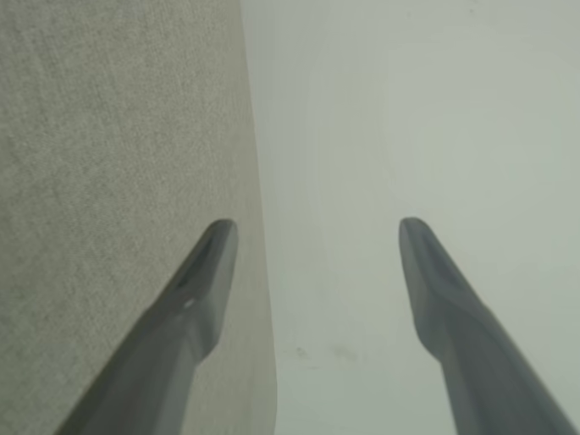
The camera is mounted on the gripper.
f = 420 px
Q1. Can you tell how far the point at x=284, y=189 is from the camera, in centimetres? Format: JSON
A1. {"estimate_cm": 70.2}

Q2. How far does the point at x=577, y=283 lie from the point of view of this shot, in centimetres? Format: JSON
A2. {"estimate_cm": 69.0}

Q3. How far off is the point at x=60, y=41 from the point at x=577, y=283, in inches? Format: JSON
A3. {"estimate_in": 32.3}

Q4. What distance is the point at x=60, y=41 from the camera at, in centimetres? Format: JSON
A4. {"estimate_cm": 15.2}

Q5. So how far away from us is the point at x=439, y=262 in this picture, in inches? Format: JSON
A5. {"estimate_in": 3.3}

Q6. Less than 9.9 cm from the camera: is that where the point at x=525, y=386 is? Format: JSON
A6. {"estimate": true}

